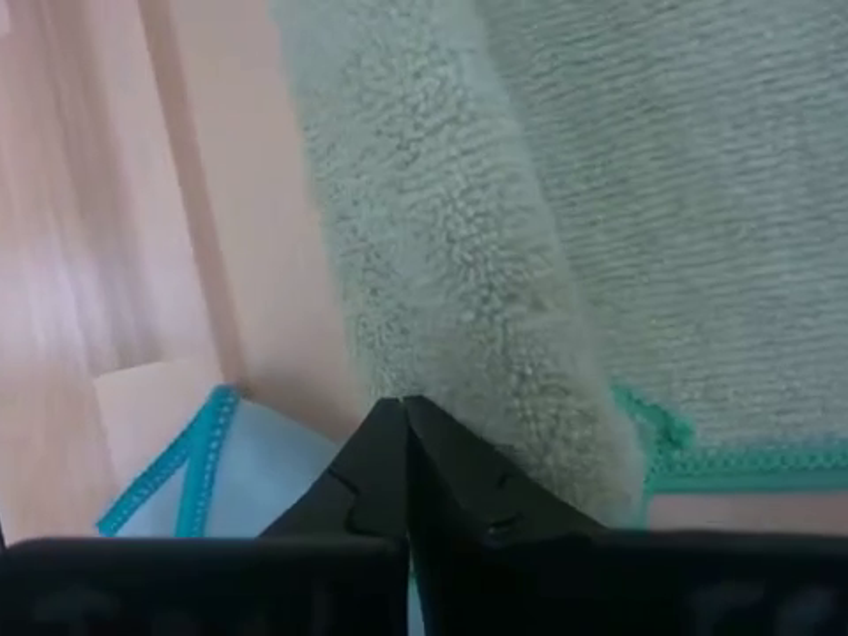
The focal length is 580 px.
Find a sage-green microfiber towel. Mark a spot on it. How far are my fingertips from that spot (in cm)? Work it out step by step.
Where the fingertips would meet: pixel (396, 418), depth ≈ 10.9 cm
Sage-green microfiber towel: pixel (467, 325), depth ≈ 11.6 cm
Forward = object depth - fingertip depth = 11.6 - 10.9 = 0.7 cm
Right of the fingertips ≈ 1.5 cm
Down from the fingertips ≈ -1.7 cm
Distance = √(forward² + right² + down²) = √(0.7² + 1.5² + (-1.7)²) = 2.4 cm
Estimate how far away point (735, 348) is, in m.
0.100
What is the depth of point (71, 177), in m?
0.156
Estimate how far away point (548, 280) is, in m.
0.109
